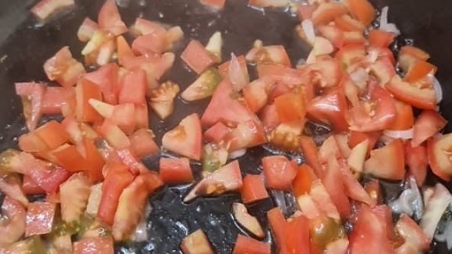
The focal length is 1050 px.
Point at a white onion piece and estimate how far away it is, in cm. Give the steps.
Position in the image: (435, 209)
Opposite edges: (425, 235), (443, 185)
Apparent size = √((443 − 425)² + (235 − 185)²) = 53 px
True size ≈ 2.3 cm
Depth = focal length × true size / apparent size = 1050 × 2.3 / 53 = 45.6 cm
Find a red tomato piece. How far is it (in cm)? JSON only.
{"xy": [369, 242], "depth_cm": 44.7}
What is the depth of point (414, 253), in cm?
44.8
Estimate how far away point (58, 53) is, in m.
0.518
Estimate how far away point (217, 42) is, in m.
0.525
